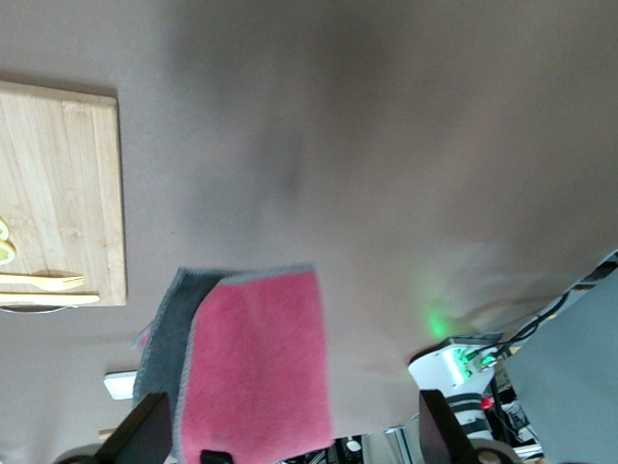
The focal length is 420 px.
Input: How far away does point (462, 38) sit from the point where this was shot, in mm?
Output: About 380 millimeters.
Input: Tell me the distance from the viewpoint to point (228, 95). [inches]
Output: About 15.5 inches.
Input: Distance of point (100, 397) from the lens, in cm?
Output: About 82.4 centimeters.
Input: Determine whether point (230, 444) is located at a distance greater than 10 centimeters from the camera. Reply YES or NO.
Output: YES.
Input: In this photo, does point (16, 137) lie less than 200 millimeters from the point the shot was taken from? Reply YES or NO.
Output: NO.
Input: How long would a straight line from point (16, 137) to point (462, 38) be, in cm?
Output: About 40.2 centimeters.
